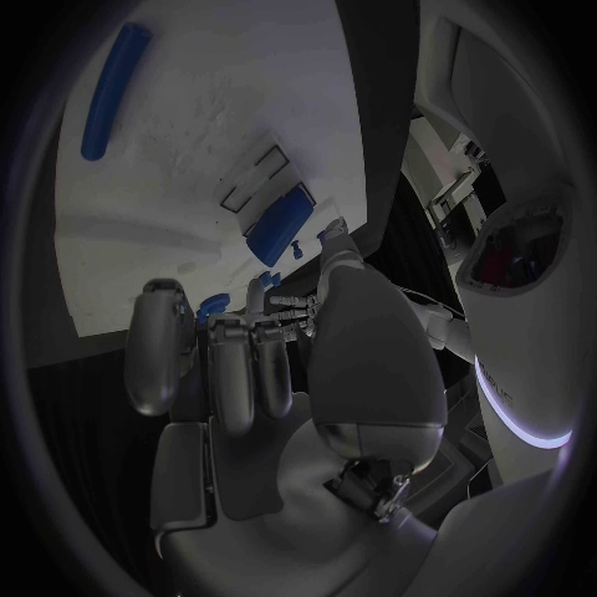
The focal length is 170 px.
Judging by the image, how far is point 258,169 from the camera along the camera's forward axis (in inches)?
4.11

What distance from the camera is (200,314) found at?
12.10 inches

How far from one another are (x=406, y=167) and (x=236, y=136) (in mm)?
1530

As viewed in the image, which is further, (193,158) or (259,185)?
(259,185)

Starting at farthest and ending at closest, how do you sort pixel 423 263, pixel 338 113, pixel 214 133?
pixel 423 263 → pixel 338 113 → pixel 214 133

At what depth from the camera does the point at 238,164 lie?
105 mm

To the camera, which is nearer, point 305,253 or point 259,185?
point 259,185

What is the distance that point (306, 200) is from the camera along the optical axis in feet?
0.44

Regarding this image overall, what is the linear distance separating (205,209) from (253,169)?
53mm

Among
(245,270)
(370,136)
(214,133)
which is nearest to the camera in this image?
(214,133)

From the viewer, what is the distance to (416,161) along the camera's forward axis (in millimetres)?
897

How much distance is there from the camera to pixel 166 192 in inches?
3.50

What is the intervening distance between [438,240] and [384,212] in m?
1.17

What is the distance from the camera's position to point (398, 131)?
0.416ft

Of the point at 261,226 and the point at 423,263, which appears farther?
the point at 423,263

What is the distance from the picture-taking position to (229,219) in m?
0.15

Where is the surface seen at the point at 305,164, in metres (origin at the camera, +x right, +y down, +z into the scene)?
(0.011, -0.097, 0.134)

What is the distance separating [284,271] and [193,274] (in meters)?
0.20

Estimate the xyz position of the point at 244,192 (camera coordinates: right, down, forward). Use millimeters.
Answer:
(-38, -66, 117)

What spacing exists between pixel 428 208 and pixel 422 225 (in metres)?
0.15

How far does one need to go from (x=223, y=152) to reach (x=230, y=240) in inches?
3.79

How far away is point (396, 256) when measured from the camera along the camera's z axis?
1148 millimetres

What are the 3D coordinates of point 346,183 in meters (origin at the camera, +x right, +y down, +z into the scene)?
(0.064, -0.112, 0.181)
